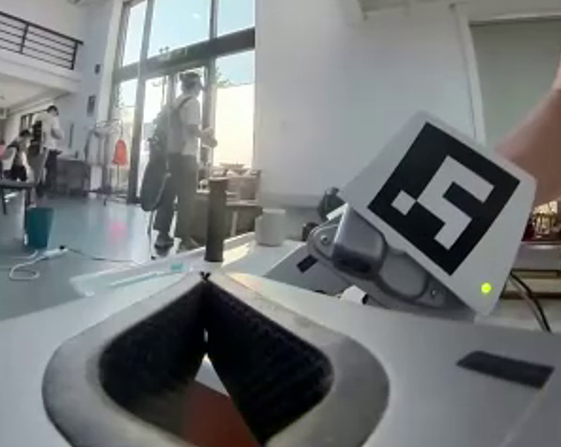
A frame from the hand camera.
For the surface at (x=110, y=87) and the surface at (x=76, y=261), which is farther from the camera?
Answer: surface at (x=110, y=87)
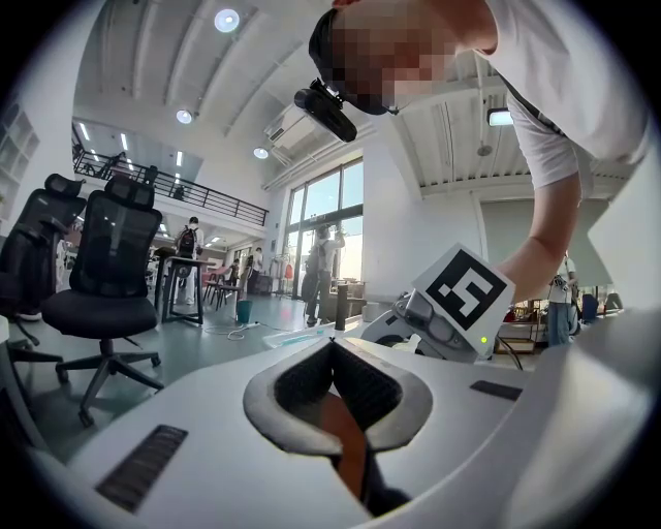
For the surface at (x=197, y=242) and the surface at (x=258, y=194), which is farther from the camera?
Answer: surface at (x=258, y=194)
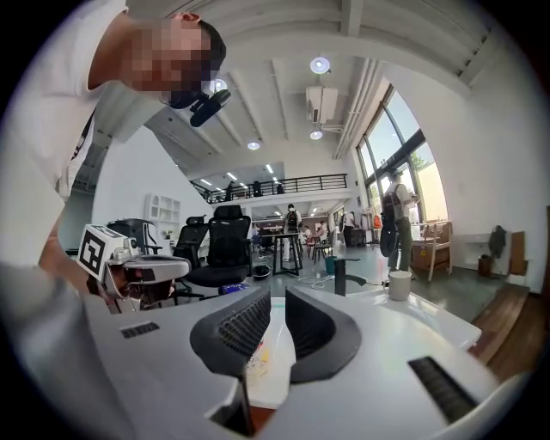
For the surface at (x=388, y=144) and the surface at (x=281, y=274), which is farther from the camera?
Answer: surface at (x=388, y=144)
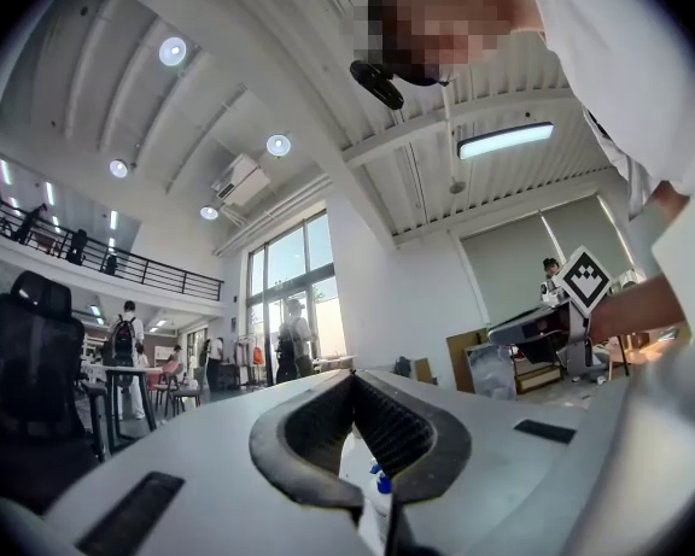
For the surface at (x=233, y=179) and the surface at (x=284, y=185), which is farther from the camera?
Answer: surface at (x=284, y=185)
